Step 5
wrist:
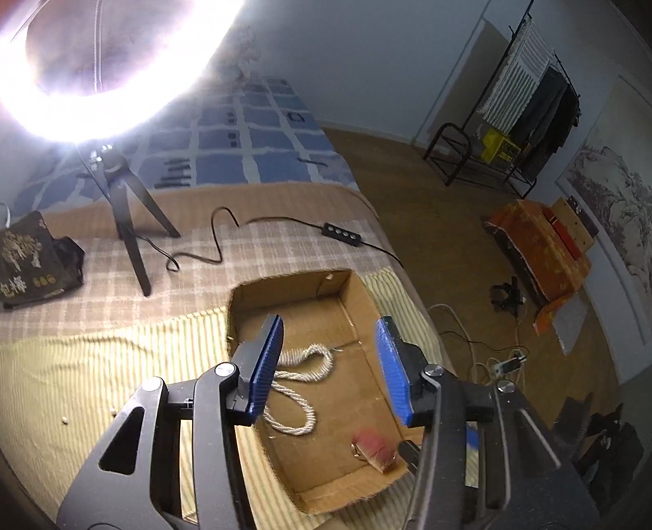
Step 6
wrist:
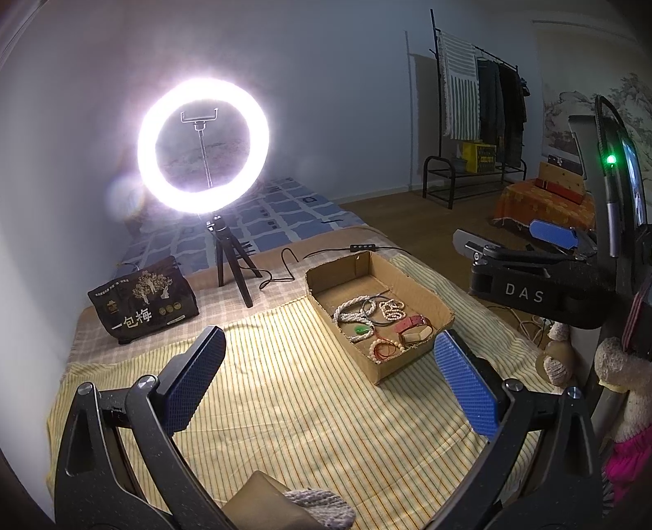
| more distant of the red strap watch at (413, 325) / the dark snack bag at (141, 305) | dark snack bag |
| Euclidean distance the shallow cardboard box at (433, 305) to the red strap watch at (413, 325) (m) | 0.081 |
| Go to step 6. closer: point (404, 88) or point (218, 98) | point (218, 98) |
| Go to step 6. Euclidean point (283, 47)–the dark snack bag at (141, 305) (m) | 1.795 |
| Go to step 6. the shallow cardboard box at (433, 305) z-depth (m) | 0.421 |
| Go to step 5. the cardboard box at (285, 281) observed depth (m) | 0.304 |
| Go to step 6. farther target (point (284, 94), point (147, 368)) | point (284, 94) |
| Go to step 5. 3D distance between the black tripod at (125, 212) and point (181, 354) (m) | 0.185 |
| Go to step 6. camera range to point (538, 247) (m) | 1.227 |
